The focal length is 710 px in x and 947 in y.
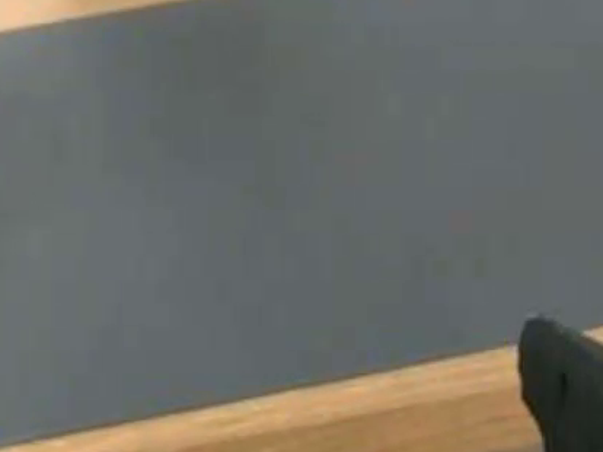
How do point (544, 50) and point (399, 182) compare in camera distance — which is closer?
point (399, 182)

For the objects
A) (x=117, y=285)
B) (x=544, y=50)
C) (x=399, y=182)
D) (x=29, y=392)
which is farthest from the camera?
(x=544, y=50)

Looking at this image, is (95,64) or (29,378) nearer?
(29,378)

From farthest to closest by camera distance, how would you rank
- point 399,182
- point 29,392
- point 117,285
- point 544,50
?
point 544,50 > point 399,182 > point 117,285 > point 29,392

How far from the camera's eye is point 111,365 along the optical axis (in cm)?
24.9

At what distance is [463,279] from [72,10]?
16.27 inches

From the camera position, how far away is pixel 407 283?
0.29 m

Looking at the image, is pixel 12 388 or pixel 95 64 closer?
pixel 12 388

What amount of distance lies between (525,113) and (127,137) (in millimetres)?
208

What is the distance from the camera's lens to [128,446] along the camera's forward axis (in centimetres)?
22.4

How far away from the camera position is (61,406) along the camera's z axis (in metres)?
0.23

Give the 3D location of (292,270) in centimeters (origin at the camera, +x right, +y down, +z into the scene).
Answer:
(-0.5, 1.4, 29.2)

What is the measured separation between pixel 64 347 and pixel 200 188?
0.351ft

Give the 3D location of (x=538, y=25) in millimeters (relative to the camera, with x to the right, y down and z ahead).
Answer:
(145, -93, 490)

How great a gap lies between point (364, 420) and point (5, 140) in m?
0.26

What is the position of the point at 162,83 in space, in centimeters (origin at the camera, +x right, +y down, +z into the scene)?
(-8.8, -6.6, 44.2)

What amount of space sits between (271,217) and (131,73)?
0.18 m

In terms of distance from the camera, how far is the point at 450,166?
1.160 ft

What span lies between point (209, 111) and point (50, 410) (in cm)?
20.4

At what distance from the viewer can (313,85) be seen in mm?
431

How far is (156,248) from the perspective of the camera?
30.6cm

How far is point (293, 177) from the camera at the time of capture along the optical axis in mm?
350

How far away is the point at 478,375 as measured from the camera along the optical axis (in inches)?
9.89
